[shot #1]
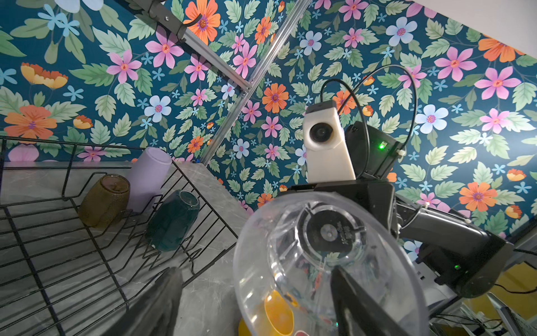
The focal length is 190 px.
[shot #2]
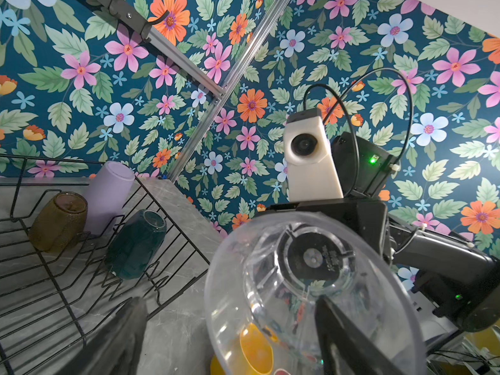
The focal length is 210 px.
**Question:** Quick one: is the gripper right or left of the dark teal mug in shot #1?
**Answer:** right

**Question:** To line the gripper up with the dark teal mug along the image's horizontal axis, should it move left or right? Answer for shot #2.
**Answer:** left

